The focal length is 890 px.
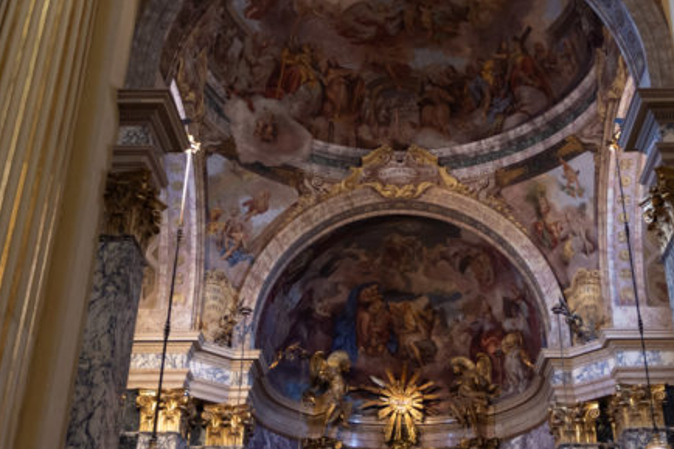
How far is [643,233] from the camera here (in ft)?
50.4

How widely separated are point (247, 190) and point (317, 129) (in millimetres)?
1761

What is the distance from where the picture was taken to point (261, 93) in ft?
52.1

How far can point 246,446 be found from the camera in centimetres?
1589

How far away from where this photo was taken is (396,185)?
683 inches

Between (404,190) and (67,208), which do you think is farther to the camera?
(404,190)

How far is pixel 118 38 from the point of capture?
25.1 feet

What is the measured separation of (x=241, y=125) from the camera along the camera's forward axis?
15970 mm

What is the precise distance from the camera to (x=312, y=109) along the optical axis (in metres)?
16.7

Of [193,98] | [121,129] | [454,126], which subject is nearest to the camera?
[121,129]

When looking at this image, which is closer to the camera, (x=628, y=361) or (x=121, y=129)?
(x=121, y=129)

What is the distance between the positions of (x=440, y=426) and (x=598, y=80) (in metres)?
8.22

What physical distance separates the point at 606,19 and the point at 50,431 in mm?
6150

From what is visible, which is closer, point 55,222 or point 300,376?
point 55,222

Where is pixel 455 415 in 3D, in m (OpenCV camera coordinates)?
(2.49, 3.95, 18.66)

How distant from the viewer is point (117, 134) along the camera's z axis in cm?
745

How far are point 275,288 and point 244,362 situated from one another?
192 cm

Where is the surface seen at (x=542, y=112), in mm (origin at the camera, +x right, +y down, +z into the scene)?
(3772, -2048, 16000)

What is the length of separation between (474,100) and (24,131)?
38.3 ft

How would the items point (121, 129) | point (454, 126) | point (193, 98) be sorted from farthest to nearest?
point (454, 126) > point (193, 98) > point (121, 129)

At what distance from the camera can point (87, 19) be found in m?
6.88

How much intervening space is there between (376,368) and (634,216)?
22.0ft

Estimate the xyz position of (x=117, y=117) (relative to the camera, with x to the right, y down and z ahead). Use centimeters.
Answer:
(-180, -89, 746)
